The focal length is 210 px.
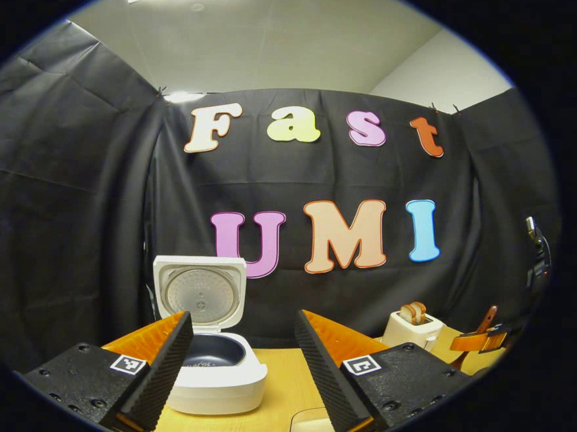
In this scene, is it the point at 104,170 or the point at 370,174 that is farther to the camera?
the point at 370,174

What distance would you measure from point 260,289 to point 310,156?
0.62 m

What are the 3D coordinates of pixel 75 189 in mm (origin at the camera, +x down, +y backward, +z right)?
(-97, -354, -585)

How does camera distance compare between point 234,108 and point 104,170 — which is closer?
point 104,170

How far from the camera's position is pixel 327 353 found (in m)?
0.09

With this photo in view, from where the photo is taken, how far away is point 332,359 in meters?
0.08

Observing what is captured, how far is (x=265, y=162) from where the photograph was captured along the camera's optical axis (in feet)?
2.70

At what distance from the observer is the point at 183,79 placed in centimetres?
126.4

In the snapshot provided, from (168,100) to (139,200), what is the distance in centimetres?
77.6

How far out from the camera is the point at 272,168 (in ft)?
2.68

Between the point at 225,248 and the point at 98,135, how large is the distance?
2.232 feet

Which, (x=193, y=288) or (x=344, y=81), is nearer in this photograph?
(x=193, y=288)

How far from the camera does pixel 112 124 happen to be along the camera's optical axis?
1.634ft

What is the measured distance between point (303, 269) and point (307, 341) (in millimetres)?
652

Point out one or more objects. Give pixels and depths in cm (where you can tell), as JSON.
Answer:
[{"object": "wooden table", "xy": [279, 382]}, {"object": "white rice cooker", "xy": [214, 375], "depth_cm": 26.8}]

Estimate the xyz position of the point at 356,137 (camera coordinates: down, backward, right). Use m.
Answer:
(-0.377, -0.815, 0.304)

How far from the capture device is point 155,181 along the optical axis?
77.3 cm

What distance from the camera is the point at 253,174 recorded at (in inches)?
32.19
